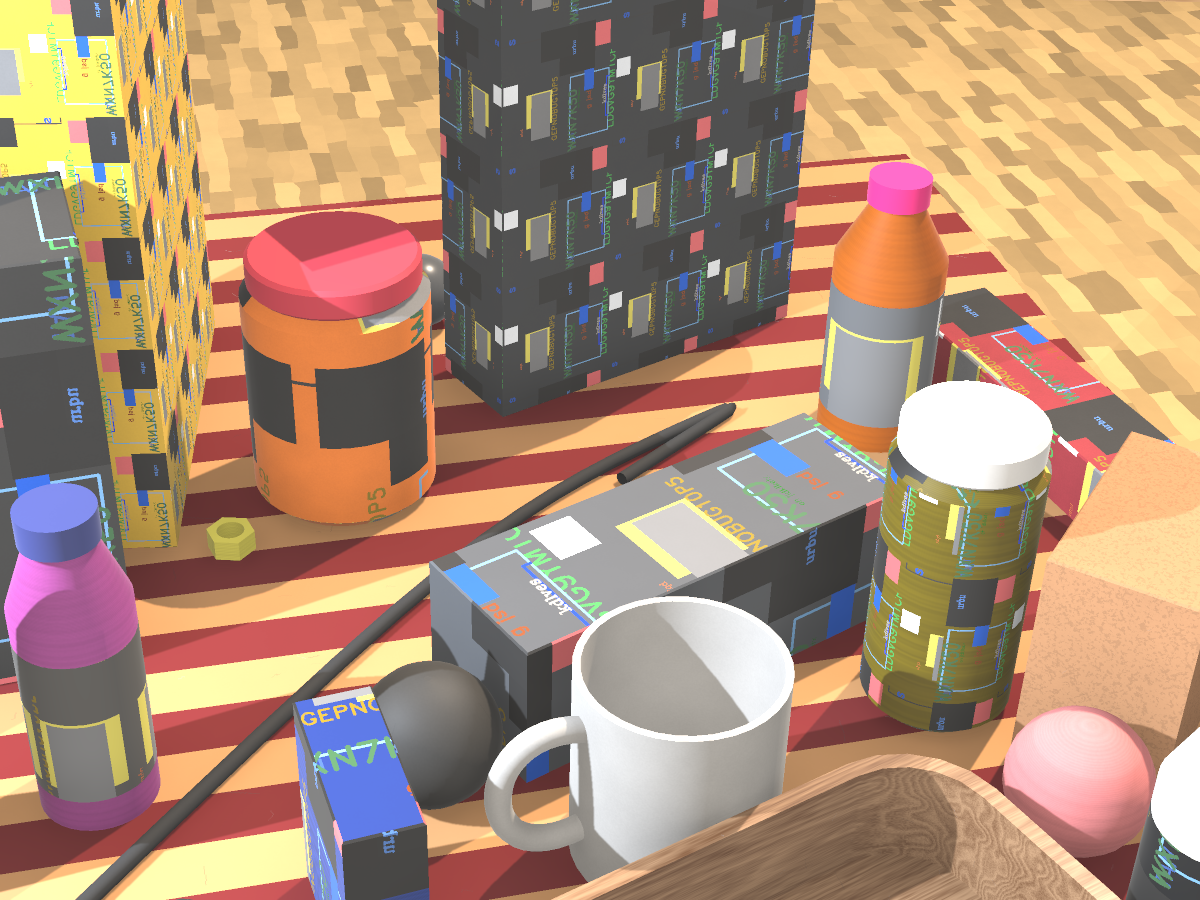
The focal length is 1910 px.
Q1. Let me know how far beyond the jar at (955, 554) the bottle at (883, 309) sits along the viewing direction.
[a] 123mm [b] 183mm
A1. b

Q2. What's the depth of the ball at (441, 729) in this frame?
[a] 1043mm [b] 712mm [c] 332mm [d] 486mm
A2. b

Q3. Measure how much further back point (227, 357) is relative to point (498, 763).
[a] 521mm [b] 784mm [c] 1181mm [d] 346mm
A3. d

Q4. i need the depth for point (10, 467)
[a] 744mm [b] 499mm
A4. a

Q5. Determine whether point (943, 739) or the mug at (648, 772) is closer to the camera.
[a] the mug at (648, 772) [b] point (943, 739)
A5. a

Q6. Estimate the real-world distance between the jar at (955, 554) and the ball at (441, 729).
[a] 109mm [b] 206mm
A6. b

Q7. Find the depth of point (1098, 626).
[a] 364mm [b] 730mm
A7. b

